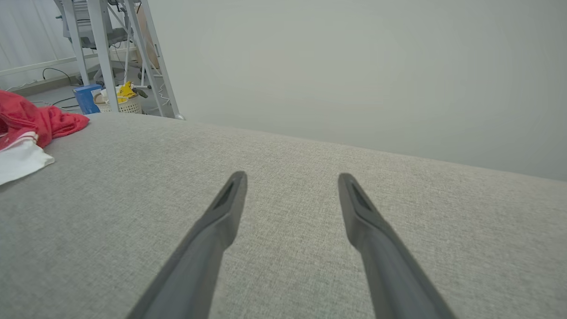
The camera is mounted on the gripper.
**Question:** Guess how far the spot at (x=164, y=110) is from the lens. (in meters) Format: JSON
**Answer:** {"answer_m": 1.448}

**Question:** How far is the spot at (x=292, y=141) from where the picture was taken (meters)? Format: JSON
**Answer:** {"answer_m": 0.321}

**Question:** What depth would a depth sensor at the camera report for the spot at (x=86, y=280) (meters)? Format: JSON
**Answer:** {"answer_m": 0.144}

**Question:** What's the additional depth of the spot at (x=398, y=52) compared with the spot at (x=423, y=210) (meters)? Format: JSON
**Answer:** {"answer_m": 0.215}

